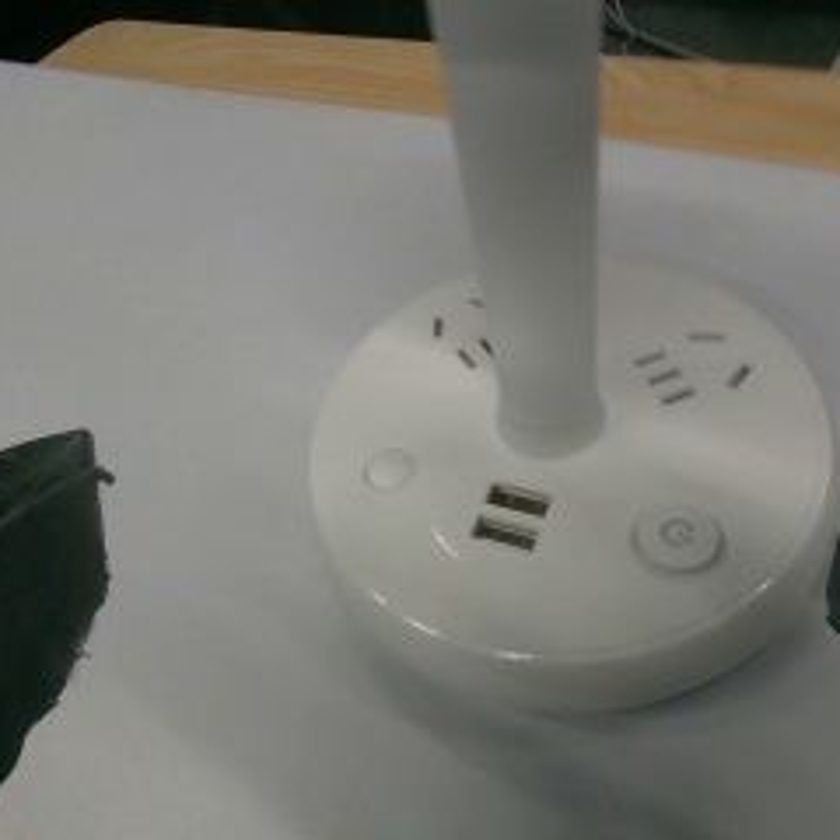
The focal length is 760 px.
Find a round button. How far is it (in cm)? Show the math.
Pixel: (680, 533)
Endpoints: (638, 537), (722, 537)
Span in the image = 722 − 638 = 84 px
Real span ≈ 1.5 cm
Depth = focal length × real span ÷ span in the image = 760 × 1.5 ÷ 84 = 13.6 cm
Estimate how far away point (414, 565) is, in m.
0.157
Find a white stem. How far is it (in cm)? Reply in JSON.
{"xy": [519, 43], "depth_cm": 10.2}
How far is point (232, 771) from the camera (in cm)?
16.8
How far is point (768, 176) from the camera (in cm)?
25.5
